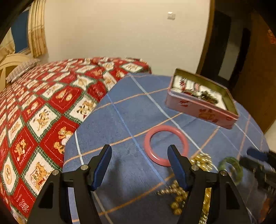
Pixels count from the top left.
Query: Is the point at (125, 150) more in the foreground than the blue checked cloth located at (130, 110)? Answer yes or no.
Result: Yes
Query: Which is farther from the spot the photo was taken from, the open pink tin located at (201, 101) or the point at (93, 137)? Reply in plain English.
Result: Probably the open pink tin located at (201, 101).
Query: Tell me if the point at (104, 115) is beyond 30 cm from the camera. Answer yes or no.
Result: No
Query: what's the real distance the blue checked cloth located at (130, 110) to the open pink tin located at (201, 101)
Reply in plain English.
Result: They're about 15.0 cm apart.
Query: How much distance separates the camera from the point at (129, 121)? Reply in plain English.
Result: Close to 19.7 cm.
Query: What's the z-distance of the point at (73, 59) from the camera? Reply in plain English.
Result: 59.4 cm from the camera.
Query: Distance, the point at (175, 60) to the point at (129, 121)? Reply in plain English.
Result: ~130.1 cm
